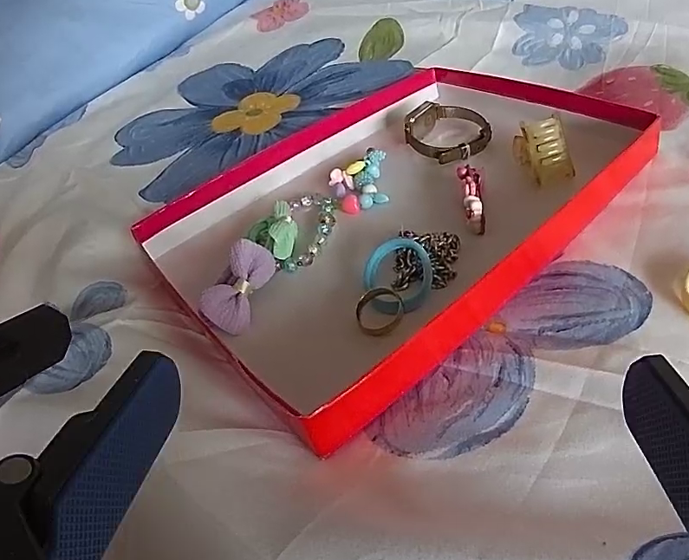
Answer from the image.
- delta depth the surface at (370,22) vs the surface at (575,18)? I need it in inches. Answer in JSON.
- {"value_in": 4.3}
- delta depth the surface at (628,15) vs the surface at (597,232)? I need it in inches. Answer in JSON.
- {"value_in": 6.4}
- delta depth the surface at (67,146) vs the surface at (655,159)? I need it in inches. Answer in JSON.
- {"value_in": 8.6}
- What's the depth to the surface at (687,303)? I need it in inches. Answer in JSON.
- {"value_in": 7.8}
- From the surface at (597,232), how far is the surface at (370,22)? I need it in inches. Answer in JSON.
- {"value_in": 15.7}
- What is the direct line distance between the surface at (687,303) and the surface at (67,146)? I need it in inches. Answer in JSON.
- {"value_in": 22.3}
